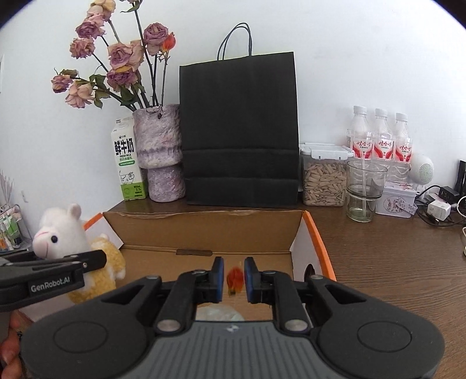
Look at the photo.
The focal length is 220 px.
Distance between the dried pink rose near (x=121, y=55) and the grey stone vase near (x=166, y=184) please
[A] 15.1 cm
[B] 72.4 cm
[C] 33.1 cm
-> [C]
